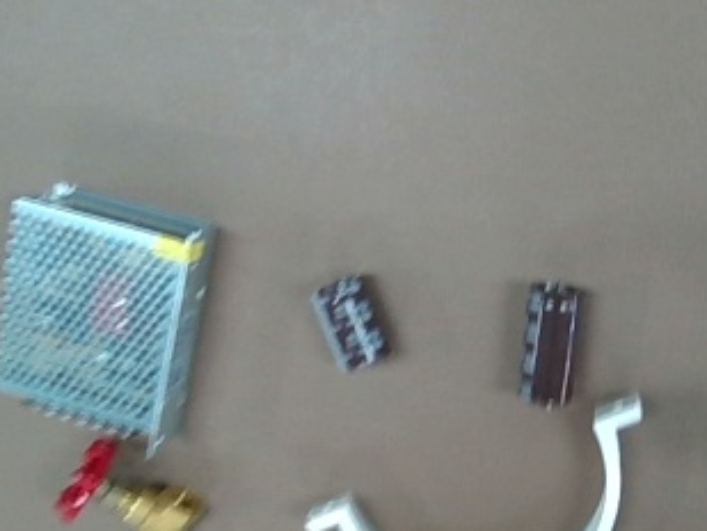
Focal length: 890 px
How far away from the viewer does the spot at <337, 360> sit?
A. 20 inches B. 33 inches
A

How far away from the viewer does the spot at <328, 479> sit?
A. 53 inches B. 33 inches C. 20 inches D. 86 inches
C

How far away from the viewer does the spot at <614, 40> sit?
A. 36 inches B. 18 inches
B

How far away from the viewer does the spot at <42, 431> sit?
A. 22 inches B. 45 inches
A

How far away from the viewer does the spot at <676, 216> sit?
A. 18 inches B. 29 inches
A

